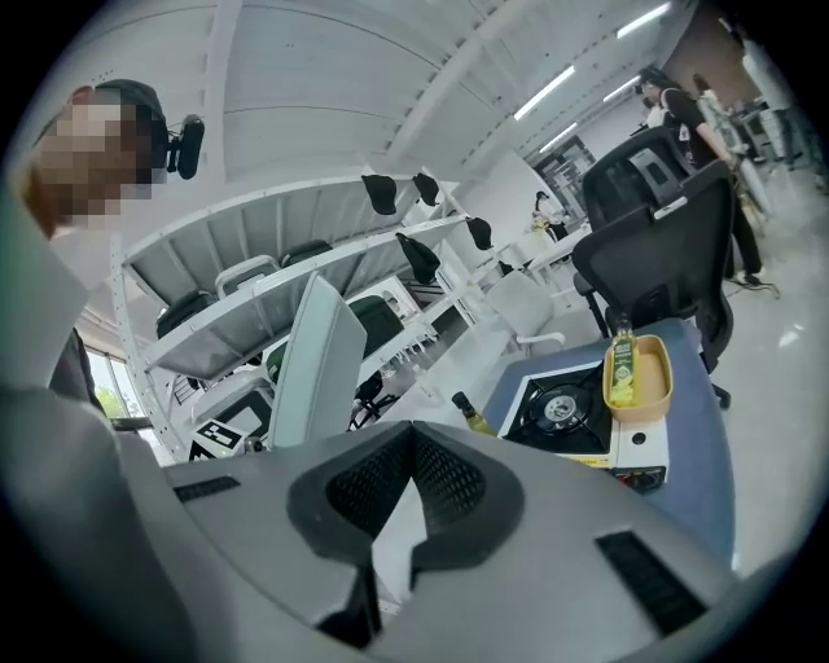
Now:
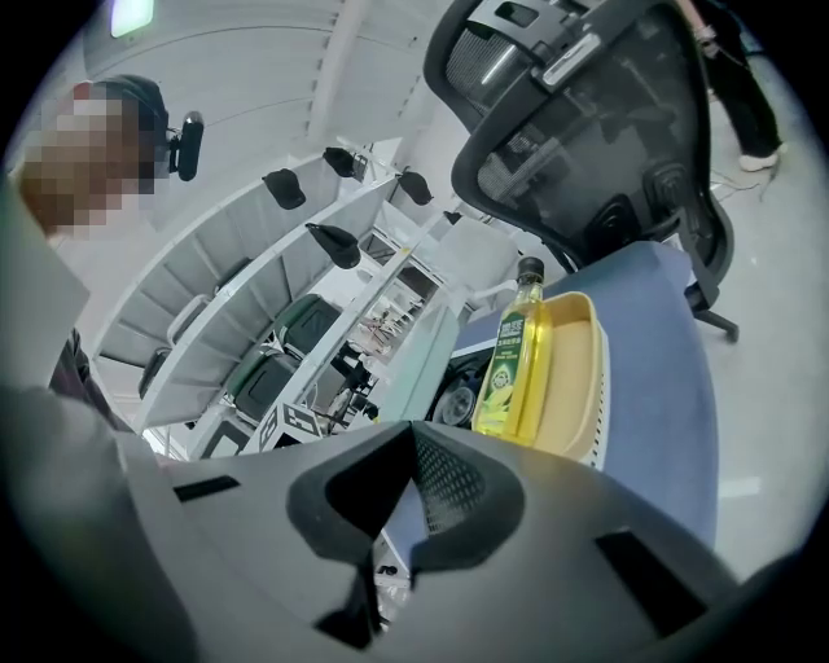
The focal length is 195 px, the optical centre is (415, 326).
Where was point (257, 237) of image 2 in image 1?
[327, 227]
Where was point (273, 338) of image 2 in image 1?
hidden
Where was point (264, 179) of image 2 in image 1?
[364, 178]
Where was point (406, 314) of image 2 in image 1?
[418, 344]
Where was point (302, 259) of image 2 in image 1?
[373, 262]
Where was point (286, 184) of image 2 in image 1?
[386, 191]
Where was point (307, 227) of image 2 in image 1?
[397, 236]
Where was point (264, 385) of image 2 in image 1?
hidden
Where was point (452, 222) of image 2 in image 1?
[505, 272]
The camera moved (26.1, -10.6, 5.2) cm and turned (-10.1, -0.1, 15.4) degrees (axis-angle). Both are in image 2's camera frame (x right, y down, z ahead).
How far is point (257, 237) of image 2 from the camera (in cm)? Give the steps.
In image 1: (327, 227)
Lens distortion: too large to triangulate
Depth by eye ≈ 99.4 cm
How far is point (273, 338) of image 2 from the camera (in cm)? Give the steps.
In image 1: hidden, so can't triangulate
Depth by eye ≈ 114.2 cm
